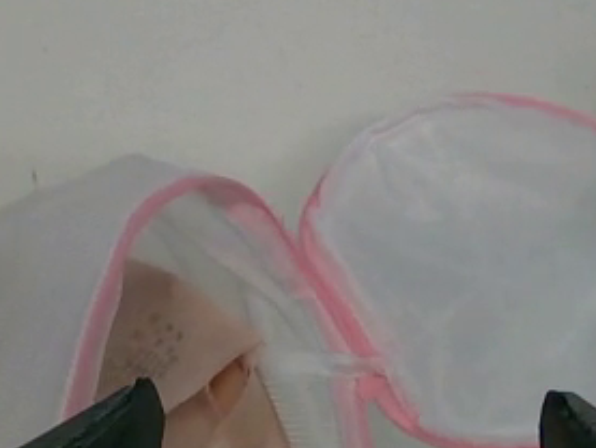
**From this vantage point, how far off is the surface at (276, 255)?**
Roughly 33.3 cm.

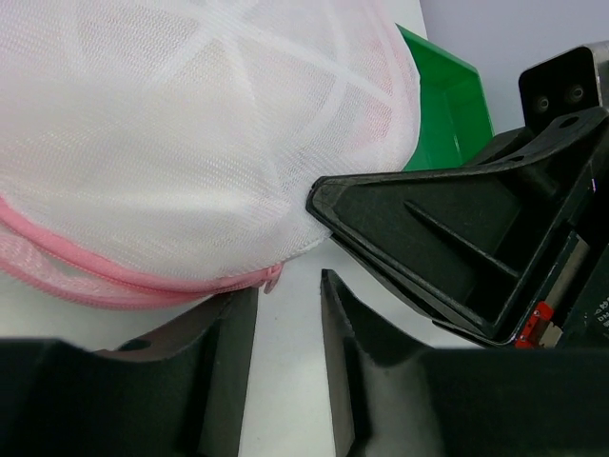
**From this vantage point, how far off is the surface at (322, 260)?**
Roughly 33.7 cm.

